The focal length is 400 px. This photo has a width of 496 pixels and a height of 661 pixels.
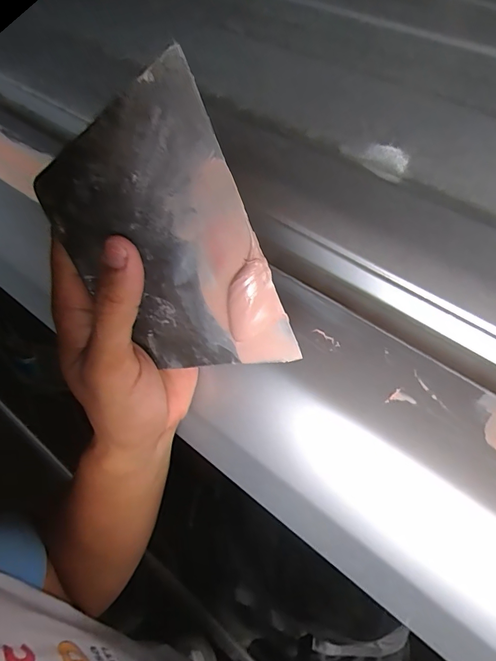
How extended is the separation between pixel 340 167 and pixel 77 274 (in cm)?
26.9

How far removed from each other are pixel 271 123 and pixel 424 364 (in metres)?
0.297

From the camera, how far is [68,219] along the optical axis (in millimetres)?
204

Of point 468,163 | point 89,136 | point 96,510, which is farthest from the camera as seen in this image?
point 468,163

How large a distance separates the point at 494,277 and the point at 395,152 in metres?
0.176

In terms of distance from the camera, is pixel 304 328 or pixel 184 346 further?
pixel 304 328

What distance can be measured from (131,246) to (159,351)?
6.2 cm

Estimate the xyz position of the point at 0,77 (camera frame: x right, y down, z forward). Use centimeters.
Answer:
(-28.6, -29.2, 46.5)

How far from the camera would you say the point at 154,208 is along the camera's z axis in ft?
0.619

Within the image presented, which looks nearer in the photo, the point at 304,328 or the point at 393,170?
the point at 304,328

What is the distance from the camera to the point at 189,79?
0.157m

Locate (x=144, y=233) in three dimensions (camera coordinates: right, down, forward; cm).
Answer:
(-5.1, -4.7, 19.7)

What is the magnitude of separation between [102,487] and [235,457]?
93mm

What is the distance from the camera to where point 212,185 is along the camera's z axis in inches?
6.92

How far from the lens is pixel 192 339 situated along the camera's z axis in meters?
0.218

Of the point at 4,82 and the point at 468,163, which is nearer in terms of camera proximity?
the point at 468,163

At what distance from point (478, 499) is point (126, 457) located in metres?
0.201

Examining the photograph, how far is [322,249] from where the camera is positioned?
312mm

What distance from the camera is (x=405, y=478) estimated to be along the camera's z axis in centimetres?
23.4

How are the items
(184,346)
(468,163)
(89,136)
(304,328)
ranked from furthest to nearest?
(468,163) > (304,328) > (184,346) > (89,136)

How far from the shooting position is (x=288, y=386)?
0.255 m

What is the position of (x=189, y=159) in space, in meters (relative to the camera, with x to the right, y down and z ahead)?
(-0.025, -0.073, 0.173)

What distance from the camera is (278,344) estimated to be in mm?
204
